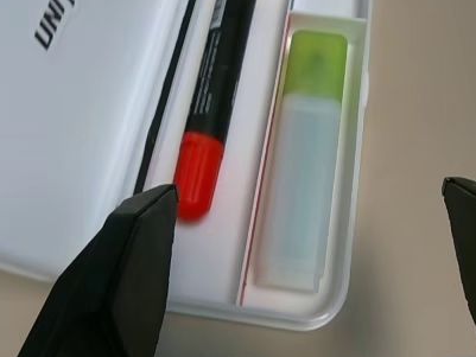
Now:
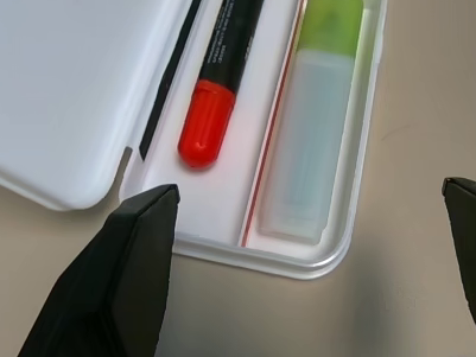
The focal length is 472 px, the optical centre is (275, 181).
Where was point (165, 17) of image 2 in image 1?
[148, 66]
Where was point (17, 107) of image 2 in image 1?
[2, 183]
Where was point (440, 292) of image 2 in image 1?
[440, 336]
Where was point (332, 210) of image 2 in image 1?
[328, 258]
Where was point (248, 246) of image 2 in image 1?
[246, 303]
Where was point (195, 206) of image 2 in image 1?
[189, 262]
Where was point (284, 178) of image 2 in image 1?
[278, 228]
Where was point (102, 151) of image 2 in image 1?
[92, 214]
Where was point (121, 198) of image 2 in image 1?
hidden
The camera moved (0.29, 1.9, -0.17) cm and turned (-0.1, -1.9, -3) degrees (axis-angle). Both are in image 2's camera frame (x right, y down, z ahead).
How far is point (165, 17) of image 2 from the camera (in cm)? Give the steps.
In image 1: (148, 66)
Lens distortion: small
Without the rotation = (148, 66) rotated by (0.1, 1.9, 3) degrees = (171, 60)
Disparity in y = 60 - 17 = 43 px
Pixels from centre = 60 - 181 = -121 px
Depth = (focal length * move down - pixels from centre * move ahead) / disparity = (472 * 1.9 - (-121) * (-0.17)) / 43 = (896.8 - 20.57) / 43 = 876.23 / 43 = 20.4 cm
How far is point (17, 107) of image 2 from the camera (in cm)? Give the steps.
In image 1: (2, 183)
Lens distortion: small
Without the rotation = (2, 183) rotated by (0.1, 1.9, 3) degrees = (23, 169)
Disparity in y = 169 - 107 = 62 px
Pixels from centre = 169 - 181 = -12 px
Depth = (focal length * move down - pixels from centre * move ahead) / disparity = (472 * 1.9 - (-12) * (-0.17)) / 62 = (896.8 - 2.04) / 62 = 894.76 / 62 = 14.4 cm
